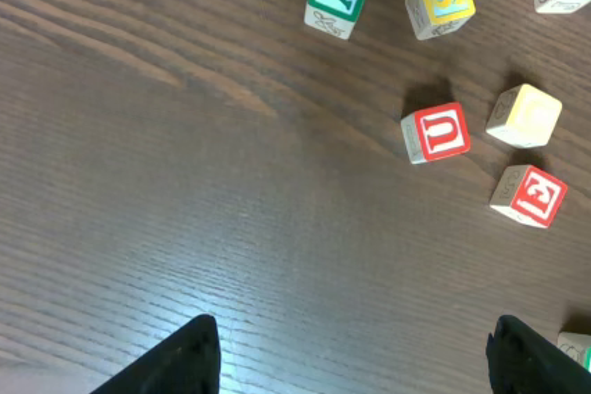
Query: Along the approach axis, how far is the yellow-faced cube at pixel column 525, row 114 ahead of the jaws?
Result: Approximately 7.7 inches.
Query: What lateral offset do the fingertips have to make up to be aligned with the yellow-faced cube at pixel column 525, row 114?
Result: Approximately 4.2 inches right.
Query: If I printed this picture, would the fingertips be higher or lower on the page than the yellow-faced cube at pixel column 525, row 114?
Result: In the picture, the fingertips appear lower than the yellow-faced cube at pixel column 525, row 114.
